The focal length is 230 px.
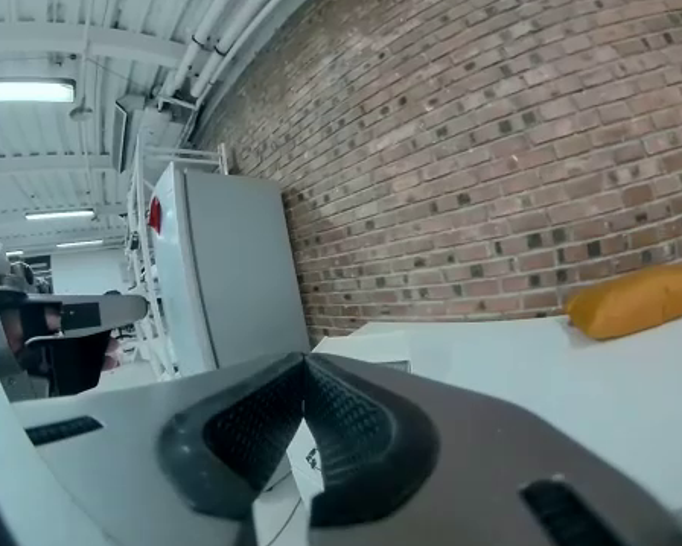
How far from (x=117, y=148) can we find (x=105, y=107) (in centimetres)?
47.3

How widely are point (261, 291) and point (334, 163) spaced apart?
660mm

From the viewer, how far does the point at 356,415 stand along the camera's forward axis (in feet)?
0.258

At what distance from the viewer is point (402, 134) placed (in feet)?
2.487

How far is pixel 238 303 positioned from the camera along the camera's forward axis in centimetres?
86.9

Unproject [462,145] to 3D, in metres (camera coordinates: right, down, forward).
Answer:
(0.410, -0.401, 0.658)

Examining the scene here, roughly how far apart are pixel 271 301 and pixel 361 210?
56.2 cm

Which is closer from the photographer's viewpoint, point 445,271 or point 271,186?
point 445,271

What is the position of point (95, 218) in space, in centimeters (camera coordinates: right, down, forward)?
(-441.8, -87.2, 267.9)

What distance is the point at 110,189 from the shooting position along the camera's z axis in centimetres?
258.4

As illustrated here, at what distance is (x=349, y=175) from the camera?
3.051ft

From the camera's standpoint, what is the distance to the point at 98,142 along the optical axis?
1565mm

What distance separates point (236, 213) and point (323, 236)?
41.5 centimetres

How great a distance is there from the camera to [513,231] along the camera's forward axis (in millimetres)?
634

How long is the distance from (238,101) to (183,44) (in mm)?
726

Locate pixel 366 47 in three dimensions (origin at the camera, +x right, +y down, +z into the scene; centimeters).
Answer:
(15.0, -94.8, 72.4)

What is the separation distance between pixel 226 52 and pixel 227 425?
6.110 feet

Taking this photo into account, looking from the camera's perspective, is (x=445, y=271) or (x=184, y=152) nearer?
(x=445, y=271)

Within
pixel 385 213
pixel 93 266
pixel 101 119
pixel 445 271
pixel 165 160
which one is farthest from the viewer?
pixel 93 266

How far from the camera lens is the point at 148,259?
973mm

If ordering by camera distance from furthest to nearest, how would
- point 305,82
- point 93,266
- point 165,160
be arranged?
point 93,266 → point 165,160 → point 305,82

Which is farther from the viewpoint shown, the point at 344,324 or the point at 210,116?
the point at 210,116

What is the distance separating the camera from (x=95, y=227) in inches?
111.04
